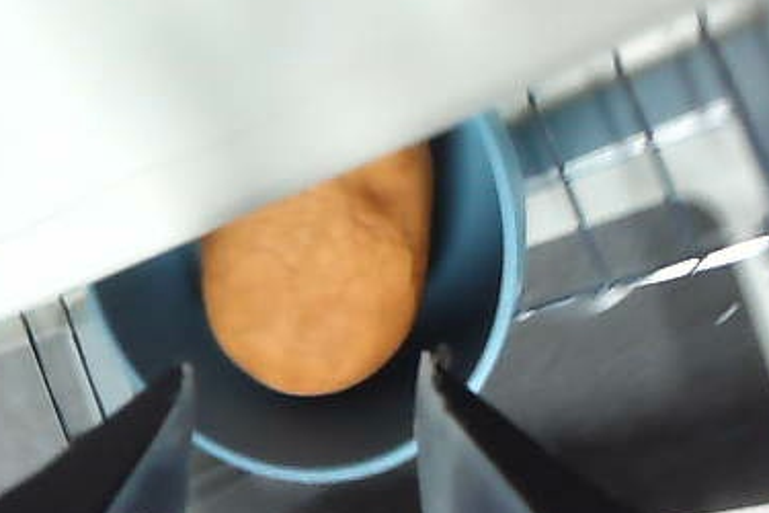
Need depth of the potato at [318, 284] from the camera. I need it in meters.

0.209 m

